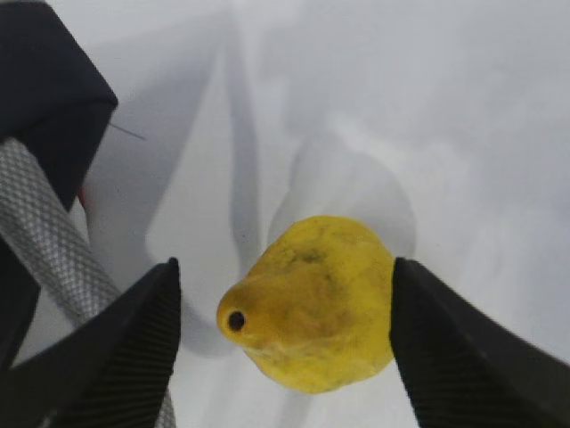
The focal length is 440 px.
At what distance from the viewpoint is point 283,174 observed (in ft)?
0.771

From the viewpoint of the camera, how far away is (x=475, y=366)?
7.2 cm

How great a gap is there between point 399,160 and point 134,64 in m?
0.168

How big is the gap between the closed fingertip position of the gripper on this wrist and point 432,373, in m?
0.045

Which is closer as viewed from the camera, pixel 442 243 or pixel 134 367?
pixel 134 367

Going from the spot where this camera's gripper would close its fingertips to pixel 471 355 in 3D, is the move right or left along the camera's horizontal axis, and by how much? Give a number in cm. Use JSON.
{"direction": "right", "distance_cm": 3.2}

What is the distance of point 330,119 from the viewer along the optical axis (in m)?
0.235

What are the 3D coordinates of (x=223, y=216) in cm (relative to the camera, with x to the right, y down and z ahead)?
(-3.4, 1.0, 23.8)

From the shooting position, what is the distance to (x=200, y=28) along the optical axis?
262 millimetres

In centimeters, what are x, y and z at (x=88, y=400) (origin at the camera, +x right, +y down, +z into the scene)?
(-3.0, 3.1, 6.8)

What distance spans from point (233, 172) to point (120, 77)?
0.317 feet

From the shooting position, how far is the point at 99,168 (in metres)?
0.259

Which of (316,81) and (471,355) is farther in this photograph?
(316,81)

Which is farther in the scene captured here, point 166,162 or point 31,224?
point 166,162

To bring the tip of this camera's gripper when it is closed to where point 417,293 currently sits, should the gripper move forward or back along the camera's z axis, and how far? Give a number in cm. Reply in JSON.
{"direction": "back", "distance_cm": 2.3}

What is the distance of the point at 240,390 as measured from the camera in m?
0.221

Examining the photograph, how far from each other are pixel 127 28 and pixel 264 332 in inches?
8.70

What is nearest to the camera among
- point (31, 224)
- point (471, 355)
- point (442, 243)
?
point (471, 355)

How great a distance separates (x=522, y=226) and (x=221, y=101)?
169 mm

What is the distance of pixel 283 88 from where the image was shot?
24.4 cm

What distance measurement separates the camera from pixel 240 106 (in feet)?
0.811

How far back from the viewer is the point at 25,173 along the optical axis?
0.108 metres

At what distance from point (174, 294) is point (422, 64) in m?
0.181

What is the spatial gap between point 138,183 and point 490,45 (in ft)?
0.667

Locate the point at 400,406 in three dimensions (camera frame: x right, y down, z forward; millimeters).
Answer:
(52, 96, 204)

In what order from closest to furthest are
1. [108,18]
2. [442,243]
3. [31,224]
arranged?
[31,224]
[442,243]
[108,18]

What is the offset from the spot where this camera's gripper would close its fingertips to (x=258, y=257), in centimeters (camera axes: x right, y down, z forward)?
(-1.4, 0.6, 10.9)
